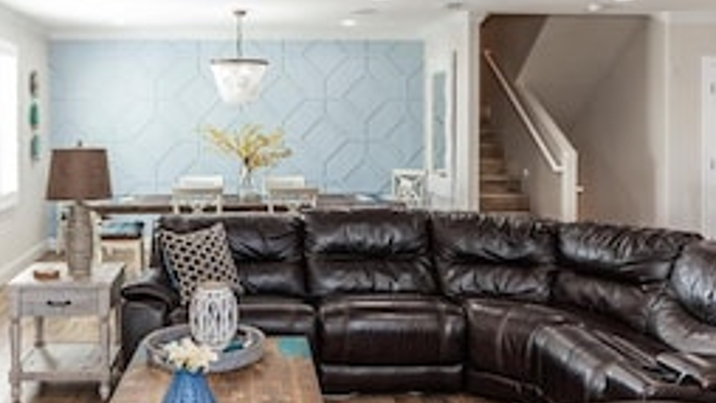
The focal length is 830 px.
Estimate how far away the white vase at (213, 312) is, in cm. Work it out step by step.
Edge pixels: (213, 280), (213, 354)
Physical size ≈ 32.2 cm
Apparent size = 354 - 280 = 74 px
Depth = focal length · physical size / apparent size = 830 · 32.2 / 74 = 361.2 cm
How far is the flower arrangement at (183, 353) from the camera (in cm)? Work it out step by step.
Edge pixels: (158, 351), (217, 357)
Physical size ≈ 21.1 cm
Apparent size = √((217 - 158)² + (357 - 351)²) = 59 px
Depth = focal length · physical size / apparent size = 830 · 21.1 / 59 = 296.8 cm
